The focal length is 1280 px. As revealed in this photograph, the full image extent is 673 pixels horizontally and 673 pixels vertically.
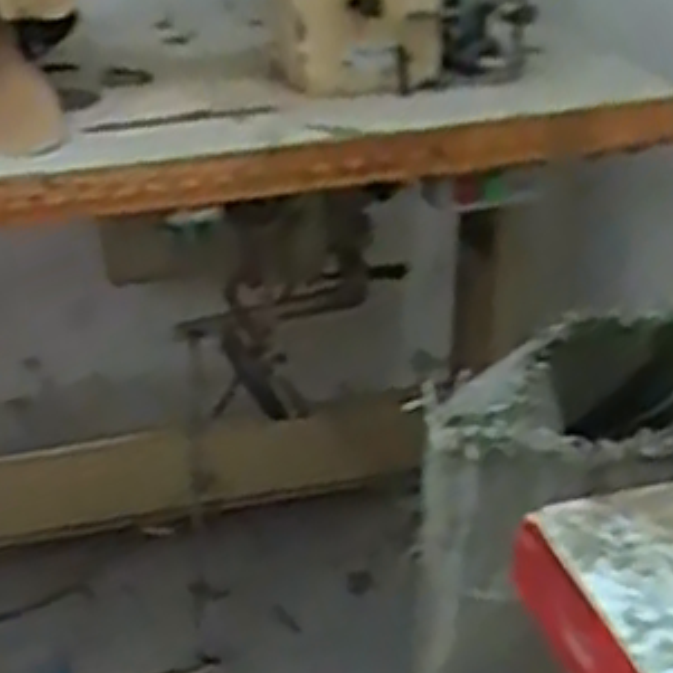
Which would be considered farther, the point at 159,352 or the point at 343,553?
the point at 343,553

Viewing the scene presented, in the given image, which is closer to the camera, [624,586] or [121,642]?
[624,586]

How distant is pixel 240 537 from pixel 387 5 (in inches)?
32.69

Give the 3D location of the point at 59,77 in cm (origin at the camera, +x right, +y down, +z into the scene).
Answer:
(-24.2, -22.6, 111.9)

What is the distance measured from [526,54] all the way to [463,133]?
0.452 feet

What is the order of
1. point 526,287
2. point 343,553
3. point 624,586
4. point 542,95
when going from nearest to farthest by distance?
point 624,586, point 542,95, point 526,287, point 343,553

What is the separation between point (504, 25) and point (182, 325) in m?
0.487

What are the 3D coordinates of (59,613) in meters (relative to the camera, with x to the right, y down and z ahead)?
(-0.360, 0.360, 1.627)

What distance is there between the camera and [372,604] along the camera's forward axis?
167.9 cm

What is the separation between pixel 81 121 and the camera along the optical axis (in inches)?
40.82

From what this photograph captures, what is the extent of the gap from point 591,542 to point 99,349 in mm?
1068

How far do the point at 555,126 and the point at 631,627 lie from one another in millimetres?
616

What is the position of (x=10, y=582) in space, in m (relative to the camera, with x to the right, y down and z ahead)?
(-0.422, 0.318, 1.620)

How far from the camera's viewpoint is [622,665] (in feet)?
1.525

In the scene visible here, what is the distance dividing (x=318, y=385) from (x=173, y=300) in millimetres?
324

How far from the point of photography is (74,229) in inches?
50.19

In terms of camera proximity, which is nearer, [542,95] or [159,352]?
[542,95]

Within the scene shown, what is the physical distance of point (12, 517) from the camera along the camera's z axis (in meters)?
1.416

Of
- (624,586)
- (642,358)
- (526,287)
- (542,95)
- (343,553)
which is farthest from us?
(343,553)

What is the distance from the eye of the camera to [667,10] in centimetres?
163.1

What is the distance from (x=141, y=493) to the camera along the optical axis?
1.440 m

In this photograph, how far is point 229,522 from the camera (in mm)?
1653

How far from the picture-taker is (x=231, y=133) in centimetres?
103.6
